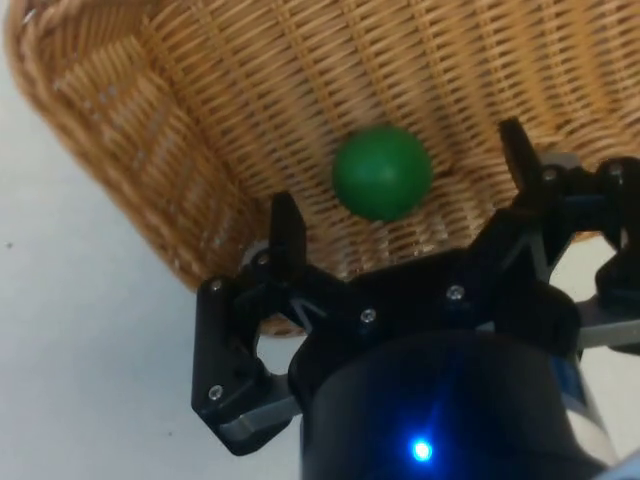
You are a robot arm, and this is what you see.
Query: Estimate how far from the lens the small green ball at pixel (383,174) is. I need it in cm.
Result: 27.2 cm
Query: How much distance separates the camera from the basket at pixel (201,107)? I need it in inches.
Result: 11.2 in
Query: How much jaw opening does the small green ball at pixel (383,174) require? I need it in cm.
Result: 4.5 cm
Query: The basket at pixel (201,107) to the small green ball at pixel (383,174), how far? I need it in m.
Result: 0.091 m
